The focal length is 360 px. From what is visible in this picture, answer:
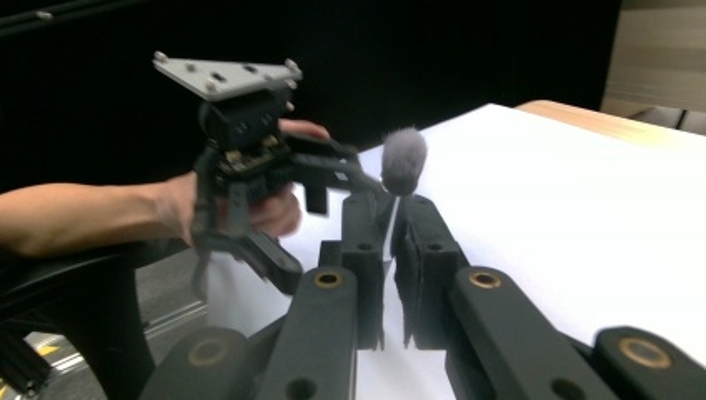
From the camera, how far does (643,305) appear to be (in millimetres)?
246

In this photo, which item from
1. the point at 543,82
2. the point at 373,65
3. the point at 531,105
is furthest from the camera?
the point at 543,82

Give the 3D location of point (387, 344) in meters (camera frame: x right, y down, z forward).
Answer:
(0.026, 0.108, 0.268)

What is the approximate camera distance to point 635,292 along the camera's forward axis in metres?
0.26

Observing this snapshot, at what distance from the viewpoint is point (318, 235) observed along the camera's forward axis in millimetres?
404

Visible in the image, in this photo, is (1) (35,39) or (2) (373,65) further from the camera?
(2) (373,65)

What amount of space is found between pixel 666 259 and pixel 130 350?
0.56 meters

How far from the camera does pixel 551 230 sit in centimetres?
32.8

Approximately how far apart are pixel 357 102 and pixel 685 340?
889 mm

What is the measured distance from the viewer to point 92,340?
0.41 m

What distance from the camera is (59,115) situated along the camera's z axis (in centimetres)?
78.8

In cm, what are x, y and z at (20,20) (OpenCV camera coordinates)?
(-65.3, -35.1, 71.2)

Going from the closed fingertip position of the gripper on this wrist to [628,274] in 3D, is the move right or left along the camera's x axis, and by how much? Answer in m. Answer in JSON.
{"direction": "right", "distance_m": 0.199}

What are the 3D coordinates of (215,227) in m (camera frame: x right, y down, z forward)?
(-0.078, 0.016, 0.206)

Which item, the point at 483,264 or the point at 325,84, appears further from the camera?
the point at 325,84

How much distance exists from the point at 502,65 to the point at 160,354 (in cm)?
148.7

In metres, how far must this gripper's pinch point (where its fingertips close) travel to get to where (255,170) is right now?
0.15

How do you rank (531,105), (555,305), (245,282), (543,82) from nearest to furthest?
(555,305) < (245,282) < (531,105) < (543,82)

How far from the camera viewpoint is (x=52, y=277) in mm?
348

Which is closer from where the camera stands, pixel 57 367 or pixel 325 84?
pixel 325 84

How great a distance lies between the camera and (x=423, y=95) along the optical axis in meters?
1.08

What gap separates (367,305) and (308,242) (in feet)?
1.07

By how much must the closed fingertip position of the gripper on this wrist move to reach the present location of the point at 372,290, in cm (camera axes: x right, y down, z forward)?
(-0.5, 1.3, -3.5)

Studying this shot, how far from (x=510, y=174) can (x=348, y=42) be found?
2.204 ft

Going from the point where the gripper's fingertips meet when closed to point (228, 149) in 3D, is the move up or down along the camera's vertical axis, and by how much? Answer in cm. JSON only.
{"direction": "up", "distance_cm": 4.0}

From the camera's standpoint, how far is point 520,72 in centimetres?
116.2

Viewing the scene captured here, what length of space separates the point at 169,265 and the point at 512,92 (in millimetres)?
1618
